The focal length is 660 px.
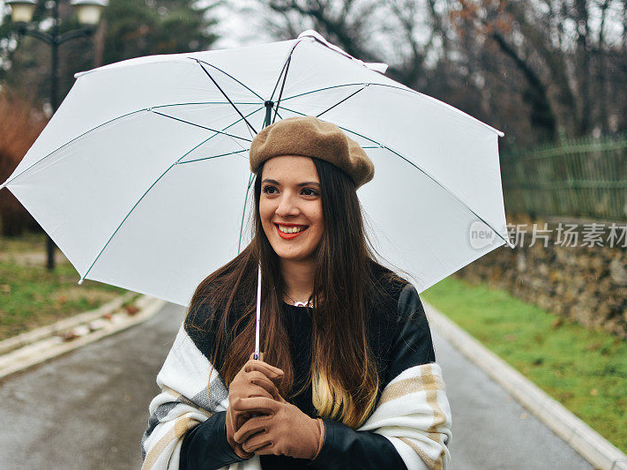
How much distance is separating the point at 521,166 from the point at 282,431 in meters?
12.4

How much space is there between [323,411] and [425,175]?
1.13m

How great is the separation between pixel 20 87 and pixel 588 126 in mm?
20056

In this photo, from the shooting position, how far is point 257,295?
2.19 meters

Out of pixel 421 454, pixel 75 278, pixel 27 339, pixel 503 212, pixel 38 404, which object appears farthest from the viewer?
pixel 75 278

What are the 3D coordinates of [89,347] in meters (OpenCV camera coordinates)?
(-2.87, 1.45, 8.43)

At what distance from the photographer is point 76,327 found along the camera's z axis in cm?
924

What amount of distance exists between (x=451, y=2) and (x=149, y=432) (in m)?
15.9

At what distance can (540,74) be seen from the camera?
64.2 feet

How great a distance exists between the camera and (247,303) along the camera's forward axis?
221cm

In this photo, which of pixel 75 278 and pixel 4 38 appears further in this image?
pixel 4 38

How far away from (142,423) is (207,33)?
31.5 metres

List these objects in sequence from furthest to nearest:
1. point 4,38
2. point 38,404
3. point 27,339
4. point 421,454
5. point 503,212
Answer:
1. point 4,38
2. point 27,339
3. point 38,404
4. point 503,212
5. point 421,454

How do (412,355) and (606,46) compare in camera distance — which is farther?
(606,46)

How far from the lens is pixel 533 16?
1700 centimetres

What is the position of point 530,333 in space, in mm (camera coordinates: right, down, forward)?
(3184, 1450, 9655)

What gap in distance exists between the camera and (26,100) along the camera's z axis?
68.5 feet

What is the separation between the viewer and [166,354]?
26.4 feet

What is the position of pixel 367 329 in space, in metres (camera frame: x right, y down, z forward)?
(0.17, 0.31, 2.13)

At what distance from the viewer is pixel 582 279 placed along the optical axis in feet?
31.6

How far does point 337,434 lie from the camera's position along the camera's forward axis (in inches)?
73.6

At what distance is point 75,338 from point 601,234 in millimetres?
7418
